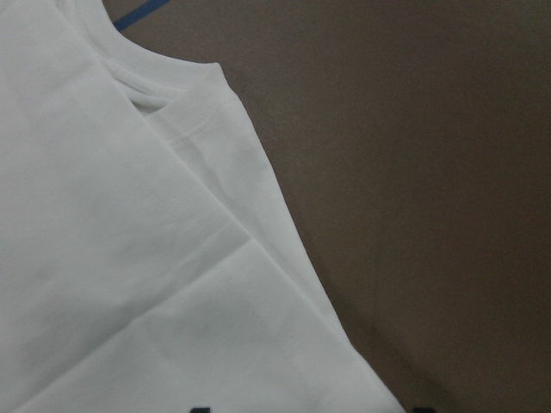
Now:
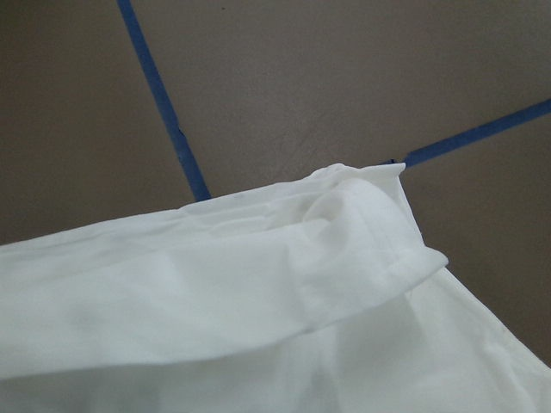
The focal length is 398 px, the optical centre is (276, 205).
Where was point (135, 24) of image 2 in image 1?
out of view
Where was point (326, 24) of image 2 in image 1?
out of view
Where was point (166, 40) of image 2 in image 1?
out of view
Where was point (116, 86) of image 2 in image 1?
out of view
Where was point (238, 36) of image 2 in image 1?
out of view
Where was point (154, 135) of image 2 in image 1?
out of view
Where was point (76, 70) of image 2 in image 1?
out of view
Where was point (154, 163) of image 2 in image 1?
out of view
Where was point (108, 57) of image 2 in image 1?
out of view
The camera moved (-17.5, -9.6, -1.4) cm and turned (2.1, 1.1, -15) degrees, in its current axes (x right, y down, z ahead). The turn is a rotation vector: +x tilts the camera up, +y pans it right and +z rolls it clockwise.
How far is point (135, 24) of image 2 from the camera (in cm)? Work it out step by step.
Match in image 1: out of view, so can't triangulate
Depth by eye ≈ 31.8 cm
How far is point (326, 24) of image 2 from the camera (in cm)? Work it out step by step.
Match in image 1: out of view, so can't triangulate
Depth by eye ≈ 31.7 cm
